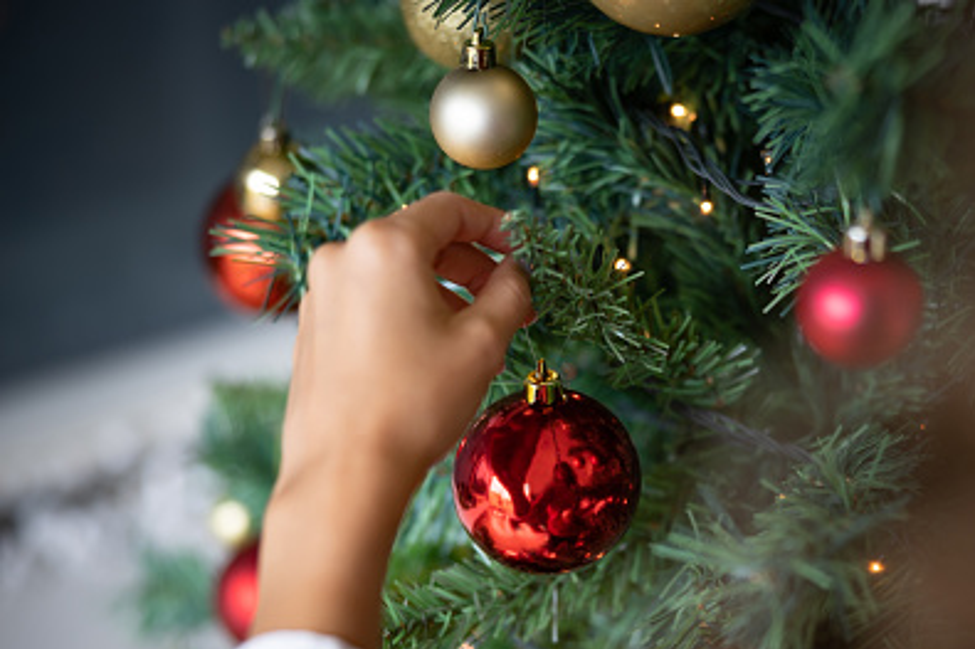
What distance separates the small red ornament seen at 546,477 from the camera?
60.5 centimeters.
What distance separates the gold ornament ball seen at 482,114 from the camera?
63.1 centimeters.
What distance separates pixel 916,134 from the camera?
50.6 centimeters.
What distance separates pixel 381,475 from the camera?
55.4 centimeters.
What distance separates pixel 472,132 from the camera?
63.3 centimeters.
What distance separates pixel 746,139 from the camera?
71.6 centimeters.
